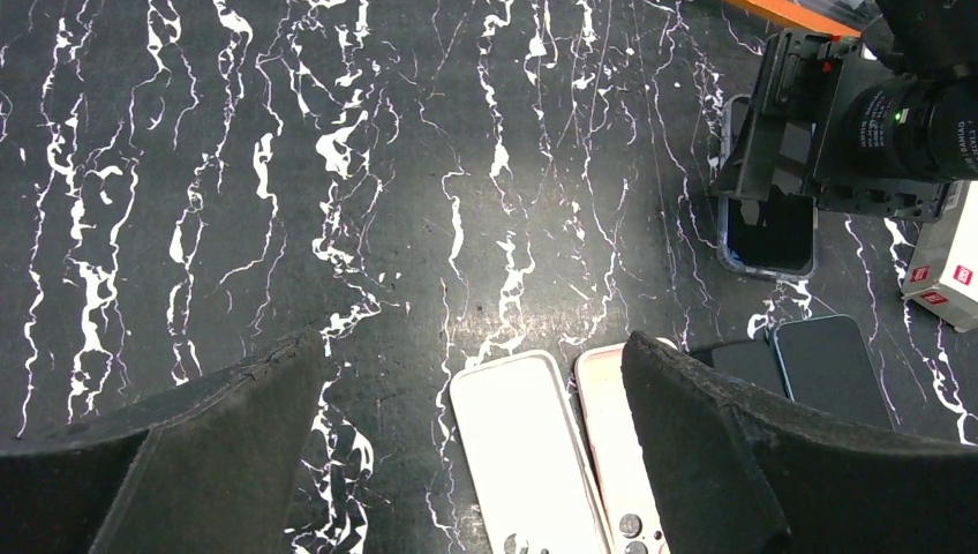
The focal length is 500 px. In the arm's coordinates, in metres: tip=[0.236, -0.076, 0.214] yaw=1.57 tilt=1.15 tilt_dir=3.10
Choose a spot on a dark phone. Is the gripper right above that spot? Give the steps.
Dark phone: pixel (742, 360)
Going straight down, the gripper lands at: (448, 384)
Offset right in the image ≈ 0.213 m
Offset up in the image ≈ 0.018 m
Image right, in the arm's axes = (cos(yaw), sin(yaw)) = (cos(1.57), sin(1.57)) = (0.001, 1.000)
Image up, in the arm's axes = (-sin(yaw), cos(yaw)) = (-1.000, 0.001)
Move = offset right × image right + offset up × image up = 0.213 × (0.001, 1.000) + 0.018 × (-1.000, 0.001) = (-0.018, 0.213) m
New position = tip + move = (0.236, -0.076) + (-0.018, 0.213) = (0.218, 0.137) m
Length of the move = √((-0.018)² + 0.213²) = 0.214 m
Lined up (within 0.02 m)? 0.214 ≥ 0.02, so no
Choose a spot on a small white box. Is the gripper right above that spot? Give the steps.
Small white box: pixel (942, 282)
Going straight down, the gripper lands at: (448, 384)
Offset right in the image ≈ 0.355 m
Offset up in the image ≈ 0.072 m
Image right, in the arm's axes = (cos(yaw), sin(yaw)) = (cos(1.57), sin(1.57)) = (0.001, 1.000)
Image up, in the arm's axes = (-sin(yaw), cos(yaw)) = (-1.000, 0.001)
Move = offset right × image right + offset up × image up = 0.355 × (0.001, 1.000) + 0.072 × (-1.000, 0.001) = (-0.072, 0.355) m
New position = tip + move = (0.236, -0.076) + (-0.072, 0.355) = (0.164, 0.279) m
Length of the move = √((-0.072)² + 0.355²) = 0.362 m
Lined up (within 0.02 m)? 0.362 ≥ 0.02, so no
